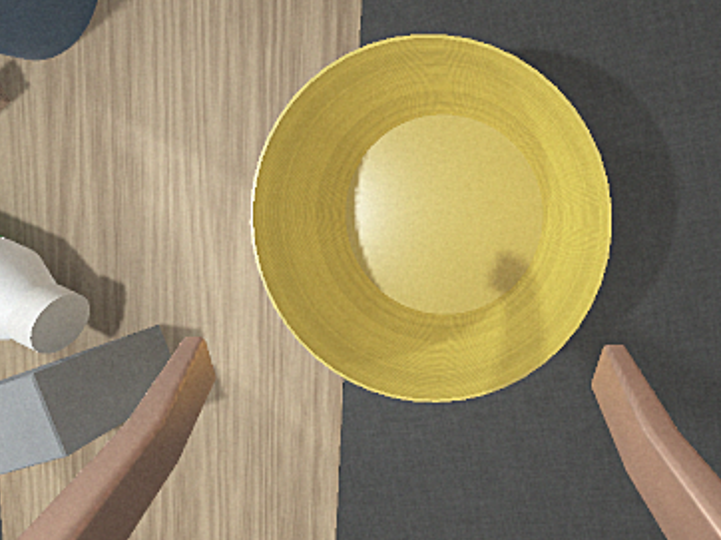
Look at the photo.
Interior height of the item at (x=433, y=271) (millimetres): 47
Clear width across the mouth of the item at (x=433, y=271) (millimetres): 115
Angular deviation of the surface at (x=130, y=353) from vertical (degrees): 0
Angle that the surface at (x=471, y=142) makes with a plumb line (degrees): 90
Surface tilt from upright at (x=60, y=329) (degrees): 0
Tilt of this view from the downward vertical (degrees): 21
